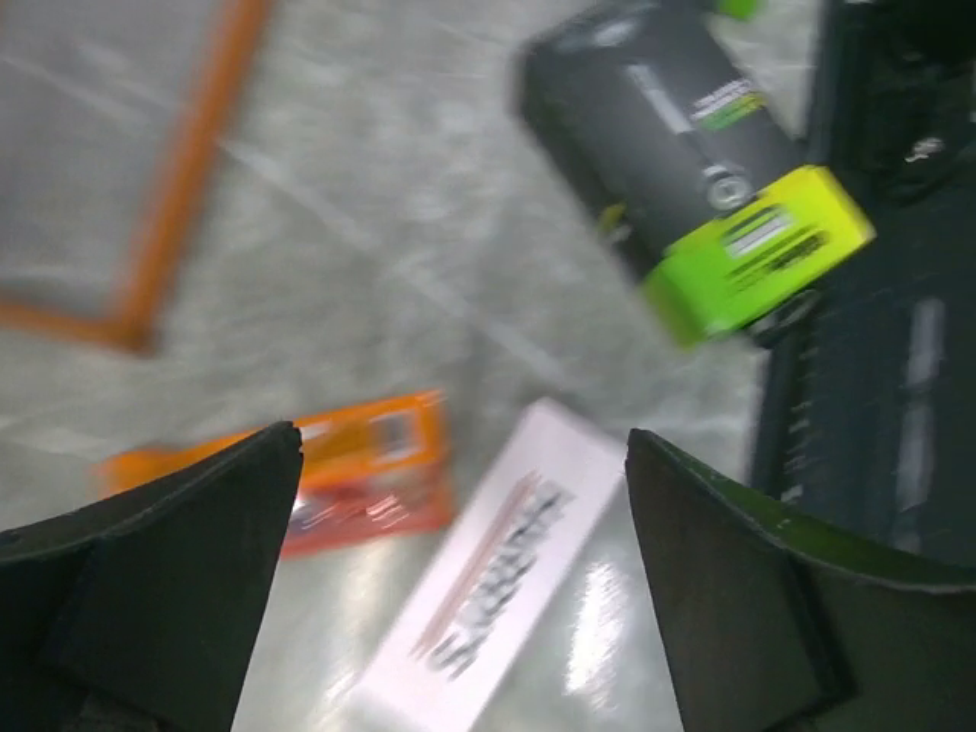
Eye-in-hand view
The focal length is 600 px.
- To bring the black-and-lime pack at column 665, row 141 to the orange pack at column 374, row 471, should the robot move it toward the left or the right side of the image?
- Left.
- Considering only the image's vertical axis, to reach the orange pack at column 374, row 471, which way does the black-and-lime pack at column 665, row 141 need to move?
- Down.
